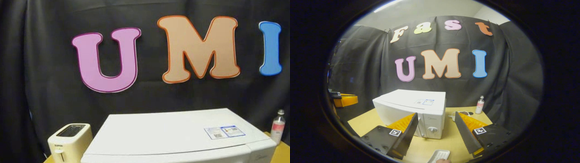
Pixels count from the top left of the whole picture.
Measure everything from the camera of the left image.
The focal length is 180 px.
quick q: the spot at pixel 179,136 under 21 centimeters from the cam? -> no
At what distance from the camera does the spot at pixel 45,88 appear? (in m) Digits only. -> 0.714
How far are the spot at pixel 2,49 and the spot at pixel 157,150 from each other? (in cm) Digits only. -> 76.3
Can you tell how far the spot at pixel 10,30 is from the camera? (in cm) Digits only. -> 59.0
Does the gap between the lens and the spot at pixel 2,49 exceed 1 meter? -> no
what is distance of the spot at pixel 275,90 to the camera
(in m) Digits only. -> 0.668
